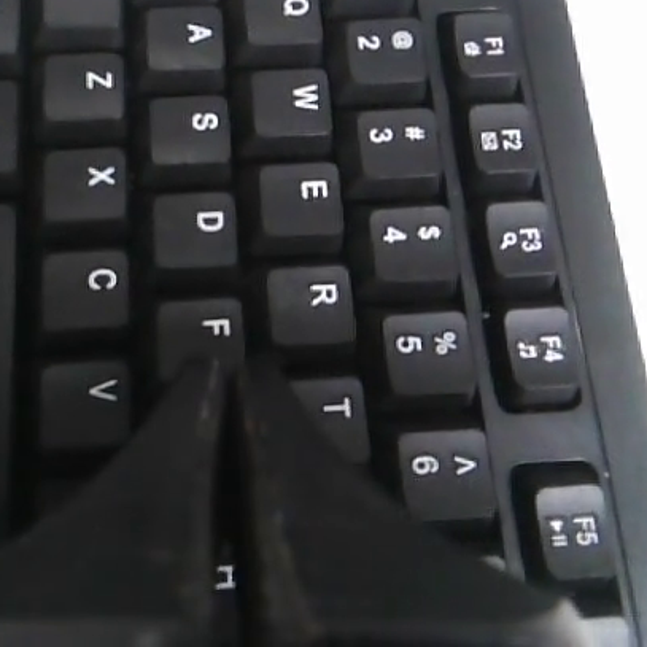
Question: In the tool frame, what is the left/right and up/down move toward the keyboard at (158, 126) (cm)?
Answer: 1.2 centimeters to the left, then 4.2 centimeters up

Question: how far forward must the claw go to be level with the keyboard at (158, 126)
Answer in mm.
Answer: 40 millimeters

